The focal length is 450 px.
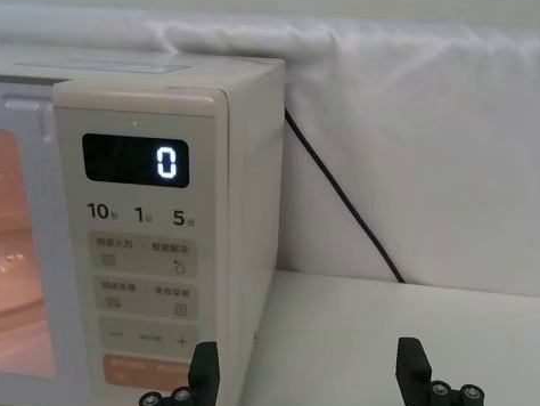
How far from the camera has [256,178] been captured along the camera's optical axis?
0.33m

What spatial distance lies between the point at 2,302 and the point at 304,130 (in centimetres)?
32.9

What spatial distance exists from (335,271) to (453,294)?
14.4cm

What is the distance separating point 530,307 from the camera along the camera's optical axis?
0.51 m

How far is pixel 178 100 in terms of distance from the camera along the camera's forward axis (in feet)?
0.67

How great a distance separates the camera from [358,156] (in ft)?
1.61

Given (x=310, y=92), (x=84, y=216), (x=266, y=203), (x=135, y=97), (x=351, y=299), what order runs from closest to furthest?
(x=135, y=97), (x=84, y=216), (x=266, y=203), (x=310, y=92), (x=351, y=299)

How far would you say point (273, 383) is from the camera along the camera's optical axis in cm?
38.5

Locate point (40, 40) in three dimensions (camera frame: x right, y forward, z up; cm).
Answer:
(-24.8, 49.0, 17.5)

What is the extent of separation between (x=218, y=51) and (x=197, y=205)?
0.29 meters

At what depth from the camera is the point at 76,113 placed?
0.21 metres

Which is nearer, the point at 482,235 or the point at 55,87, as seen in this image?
the point at 55,87

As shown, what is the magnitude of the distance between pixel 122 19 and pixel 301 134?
0.22 meters

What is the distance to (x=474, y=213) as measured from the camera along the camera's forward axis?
499 millimetres

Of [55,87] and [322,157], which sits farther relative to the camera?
[322,157]

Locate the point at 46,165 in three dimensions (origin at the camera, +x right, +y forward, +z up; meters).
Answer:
(-0.110, 0.224, 0.018)

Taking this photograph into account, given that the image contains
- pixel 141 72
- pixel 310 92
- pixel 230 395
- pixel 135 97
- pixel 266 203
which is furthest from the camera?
pixel 310 92

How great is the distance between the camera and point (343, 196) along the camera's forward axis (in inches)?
20.26

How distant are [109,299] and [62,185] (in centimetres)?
6.7

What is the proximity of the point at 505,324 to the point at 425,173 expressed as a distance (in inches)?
7.29

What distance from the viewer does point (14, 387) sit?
304mm

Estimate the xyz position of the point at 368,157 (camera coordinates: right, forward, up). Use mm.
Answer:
(108, 490, 49)

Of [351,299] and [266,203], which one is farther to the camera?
[351,299]
